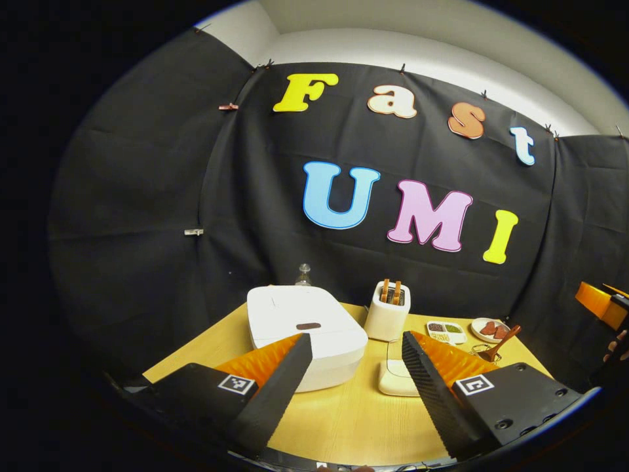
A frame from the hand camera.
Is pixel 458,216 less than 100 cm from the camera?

yes

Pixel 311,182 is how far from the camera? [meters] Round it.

0.89 m

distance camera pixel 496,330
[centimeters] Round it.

51 cm

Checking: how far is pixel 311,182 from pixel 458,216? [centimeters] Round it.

66 cm

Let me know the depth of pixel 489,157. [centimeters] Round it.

64 cm

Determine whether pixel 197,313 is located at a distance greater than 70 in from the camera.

no

